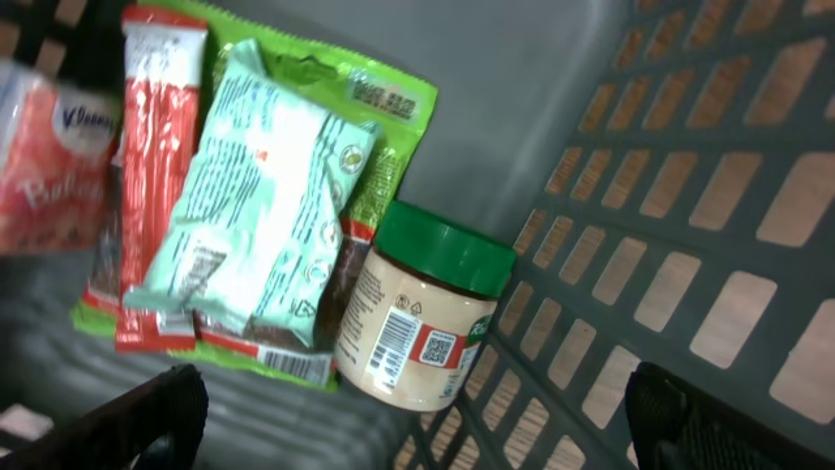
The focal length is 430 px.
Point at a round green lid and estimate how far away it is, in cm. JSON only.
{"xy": [433, 246], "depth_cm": 17.5}
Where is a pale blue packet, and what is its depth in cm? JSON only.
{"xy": [242, 266], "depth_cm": 18.3}
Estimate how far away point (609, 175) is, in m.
0.183
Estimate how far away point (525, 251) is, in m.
0.217
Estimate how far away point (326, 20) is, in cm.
21.3
